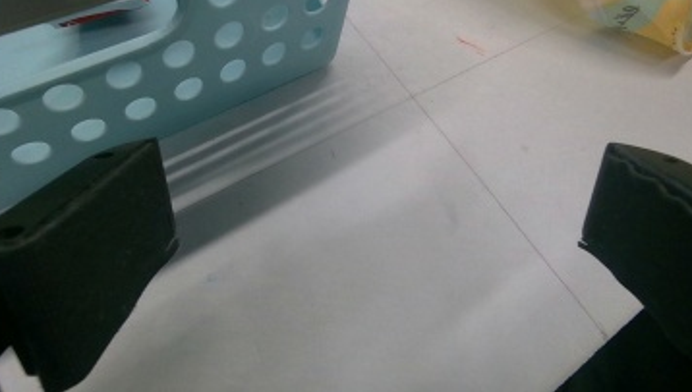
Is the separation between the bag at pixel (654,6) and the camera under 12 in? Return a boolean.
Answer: true
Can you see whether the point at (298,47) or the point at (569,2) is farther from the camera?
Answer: the point at (569,2)
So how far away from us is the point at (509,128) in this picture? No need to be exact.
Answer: approx. 6 in
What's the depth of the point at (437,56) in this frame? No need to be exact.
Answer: approx. 7 in
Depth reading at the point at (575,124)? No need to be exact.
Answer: approx. 7 in
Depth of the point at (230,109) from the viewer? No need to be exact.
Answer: approx. 6 in
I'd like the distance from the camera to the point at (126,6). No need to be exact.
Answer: approx. 6 in
